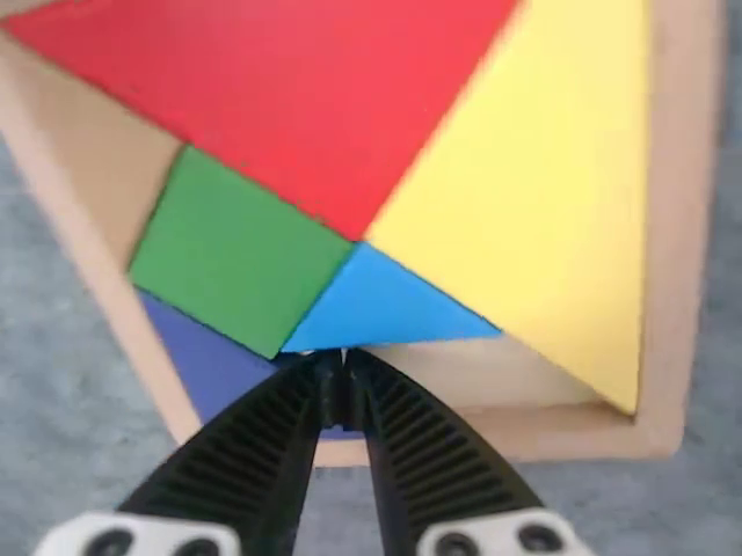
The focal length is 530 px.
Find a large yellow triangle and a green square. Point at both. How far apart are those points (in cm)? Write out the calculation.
Large yellow triangle: at (516, 211), depth ≈ 10.9 cm
Green square: at (227, 254), depth ≈ 12.1 cm
Gap in the image plane ≈ 6.3 cm
Depth gap = 12.1 - 10.9 = 1.2 cm
Straight-line distance = √(gap in the image plane² + depth gap²) = √(6.3² + 1.2²) = 6.4 cm
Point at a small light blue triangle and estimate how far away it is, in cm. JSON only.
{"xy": [375, 301], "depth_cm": 12.3}
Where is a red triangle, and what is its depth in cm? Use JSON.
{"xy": [318, 97], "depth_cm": 10.2}
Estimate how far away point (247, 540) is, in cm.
7.6
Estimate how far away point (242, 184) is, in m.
0.112
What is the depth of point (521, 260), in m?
0.114
